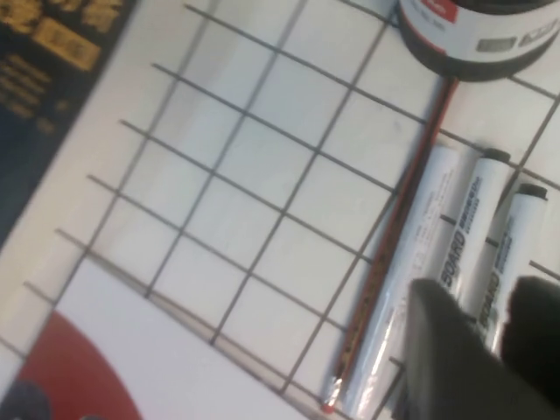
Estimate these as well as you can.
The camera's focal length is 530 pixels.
In this image, the depth of the pencil at (394, 219) is roughly 29 centimetres.
The estimated depth of the markers at (469, 228) from the camera is 27 centimetres.
Seen from the camera, the spot at pixel (556, 75) lies at a depth of 28 centimetres.
The real-world distance between the markers at (469, 228) and the pencil at (394, 219) is approximately 4 centimetres.
In camera coordinates, the spot at pixel (530, 188) has a depth of 27 centimetres.
